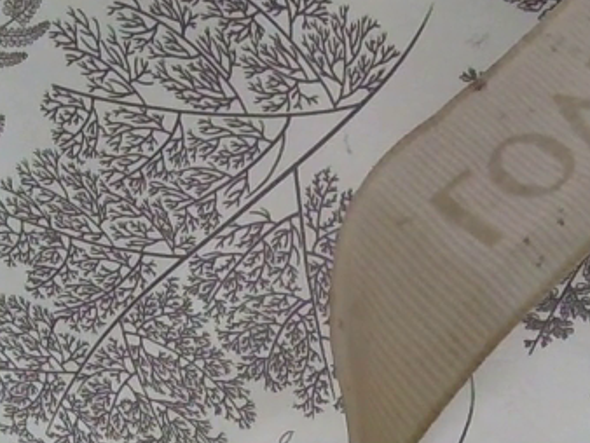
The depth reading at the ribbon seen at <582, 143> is 85 mm.
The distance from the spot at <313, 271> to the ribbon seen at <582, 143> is 67 mm.
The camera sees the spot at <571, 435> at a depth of 132 mm.
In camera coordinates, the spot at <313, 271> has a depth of 140 mm.
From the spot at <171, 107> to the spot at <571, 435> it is 104 mm.
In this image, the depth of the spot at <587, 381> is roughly 126 mm.
